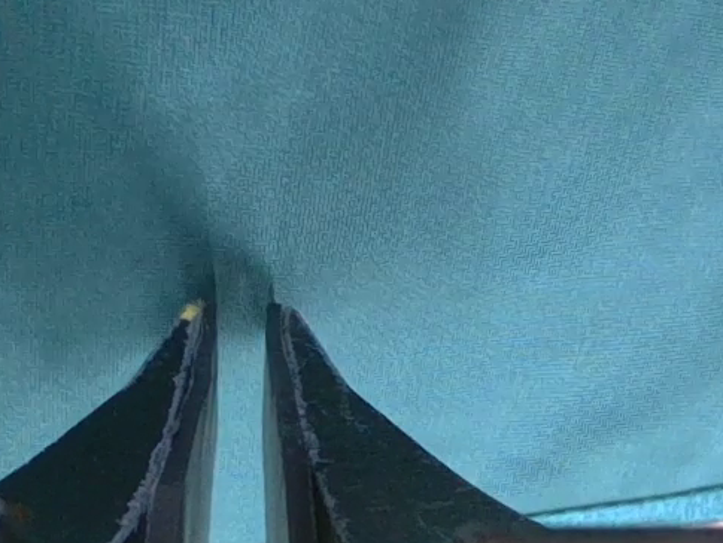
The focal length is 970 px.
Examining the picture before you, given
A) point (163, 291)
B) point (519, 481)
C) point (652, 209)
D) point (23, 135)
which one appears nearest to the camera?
point (23, 135)

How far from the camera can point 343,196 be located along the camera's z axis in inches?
5.76

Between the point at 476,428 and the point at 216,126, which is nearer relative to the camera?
the point at 216,126

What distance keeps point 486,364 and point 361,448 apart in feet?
0.283

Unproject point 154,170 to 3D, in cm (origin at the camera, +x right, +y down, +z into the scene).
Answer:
(-2.9, -1.4, 13.3)

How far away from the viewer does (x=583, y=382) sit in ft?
0.614

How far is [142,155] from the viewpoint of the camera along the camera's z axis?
0.431ft

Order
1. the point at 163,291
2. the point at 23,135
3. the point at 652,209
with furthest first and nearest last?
the point at 652,209 > the point at 163,291 > the point at 23,135

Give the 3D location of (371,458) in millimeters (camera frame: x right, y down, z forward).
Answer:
(1, 17, 90)

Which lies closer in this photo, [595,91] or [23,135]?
[23,135]

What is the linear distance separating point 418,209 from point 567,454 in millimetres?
72

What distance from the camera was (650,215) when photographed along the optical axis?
0.168 m

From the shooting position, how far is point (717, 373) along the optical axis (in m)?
0.197

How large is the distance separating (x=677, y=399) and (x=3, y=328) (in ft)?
0.423

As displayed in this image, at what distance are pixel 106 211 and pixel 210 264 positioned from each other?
0.019 m

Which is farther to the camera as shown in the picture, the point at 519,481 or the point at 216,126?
the point at 519,481

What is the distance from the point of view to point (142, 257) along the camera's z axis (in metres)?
0.141

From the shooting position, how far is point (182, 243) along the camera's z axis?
0.465 ft

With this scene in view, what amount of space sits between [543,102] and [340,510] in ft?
0.293

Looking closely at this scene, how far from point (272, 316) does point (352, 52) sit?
0.039m

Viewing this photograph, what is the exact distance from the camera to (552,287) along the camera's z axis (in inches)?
6.69

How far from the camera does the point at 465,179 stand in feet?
0.497

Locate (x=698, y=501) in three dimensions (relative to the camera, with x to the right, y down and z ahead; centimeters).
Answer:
(7.0, 4.8, 21.8)
